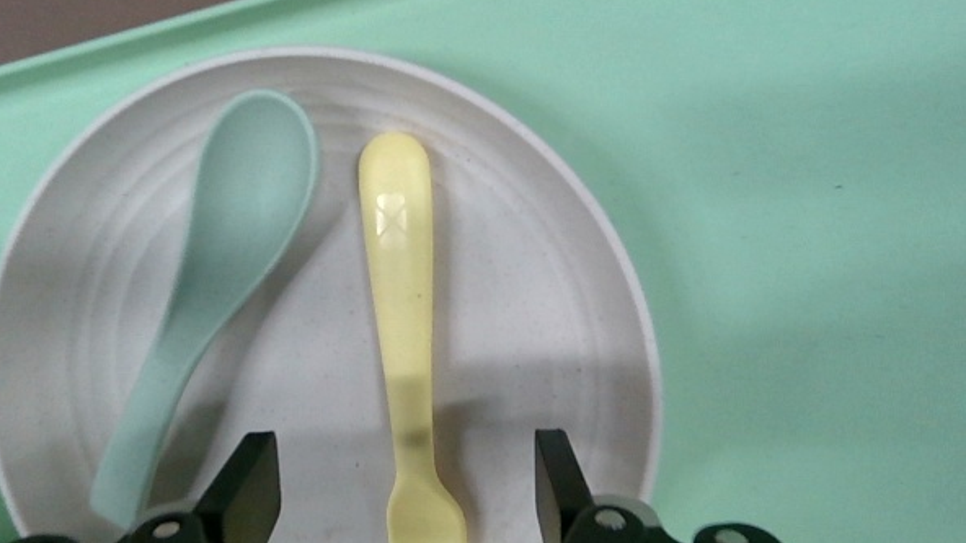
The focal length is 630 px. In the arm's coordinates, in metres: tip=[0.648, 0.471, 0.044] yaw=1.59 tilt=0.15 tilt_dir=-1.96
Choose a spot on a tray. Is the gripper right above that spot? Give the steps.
Tray: pixel (731, 44)
Going straight down, the gripper lands at: (420, 426)
Error right in the image: about 0.091 m
Error up in the image: about 0.110 m
Image right, in the arm's axes = (cos(yaw), sin(yaw)) = (cos(1.59), sin(1.59)) = (-0.019, 1.000)
Image up, in the arm's axes = (-sin(yaw), cos(yaw)) = (-1.000, -0.019)
Move = error right * image right + error up * image up = 0.091 * (-0.019, 1.000) + 0.110 * (-1.000, -0.019) = (-0.112, 0.089) m
Goal = tip + move = (0.648, 0.471) + (-0.112, 0.089) = (0.536, 0.560) m
Distance to move = sqrt((-0.112)^2 + 0.089^2) = 0.143 m
Lined up (within 0.02 m)? 0.143 >= 0.02, so no
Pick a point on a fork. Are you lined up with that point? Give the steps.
Fork: pixel (423, 516)
Going straight down, the gripper lands at: (420, 426)
Error right in the image: about 0.000 m
Error up in the image: about -0.028 m
Image right, in the arm's axes = (cos(yaw), sin(yaw)) = (cos(1.59), sin(1.59)) = (-0.019, 1.000)
Image up, in the arm's axes = (-sin(yaw), cos(yaw)) = (-1.000, -0.019)
Move = error right * image right + error up * image up = 0.000 * (-0.019, 1.000) + (-0.028) * (-1.000, -0.019) = (0.028, 0.001) m
Goal = tip + move = (0.648, 0.471) + (0.028, 0.001) = (0.676, 0.472) m
Distance to move = sqrt(0.028^2 + 0.001^2) = 0.028 m
Lined up (within 0.02 m)? 0.028 >= 0.02, so no
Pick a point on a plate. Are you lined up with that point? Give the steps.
Plate: pixel (544, 338)
Going straight down, the gripper lands at: (420, 426)
Error right in the image: about 0.036 m
Error up in the image: about 0.022 m
Image right, in the arm's axes = (cos(yaw), sin(yaw)) = (cos(1.59), sin(1.59)) = (-0.019, 1.000)
Image up, in the arm's axes = (-sin(yaw), cos(yaw)) = (-1.000, -0.019)
Move = error right * image right + error up * image up = 0.036 * (-0.019, 1.000) + 0.022 * (-1.000, -0.019) = (-0.023, 0.036) m
Goal = tip + move = (0.648, 0.471) + (-0.023, 0.036) = (0.625, 0.507) m
Distance to move = sqrt((-0.023)^2 + 0.036^2) = 0.043 m
Lined up (within 0.02 m)? 0.043 >= 0.02, so no
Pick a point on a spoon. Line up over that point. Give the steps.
Spoon: pixel (260, 157)
Going straight down, the gripper lands at: (420, 426)
Error right in the image: about -0.045 m
Error up in the image: about 0.079 m
Image right, in the arm's axes = (cos(yaw), sin(yaw)) = (cos(1.59), sin(1.59)) = (-0.019, 1.000)
Image up, in the arm's axes = (-sin(yaw), cos(yaw)) = (-1.000, -0.019)
Move = error right * image right + error up * image up = -0.045 * (-0.019, 1.000) + 0.079 * (-1.000, -0.019) = (-0.078, -0.047) m
Goal = tip + move = (0.648, 0.471) + (-0.078, -0.047) = (0.570, 0.424) m
Distance to move = sqrt((-0.078)^2 + (-0.047)^2) = 0.091 m
Lined up before the move (within 0.02 m)? 0.091 >= 0.02, so no
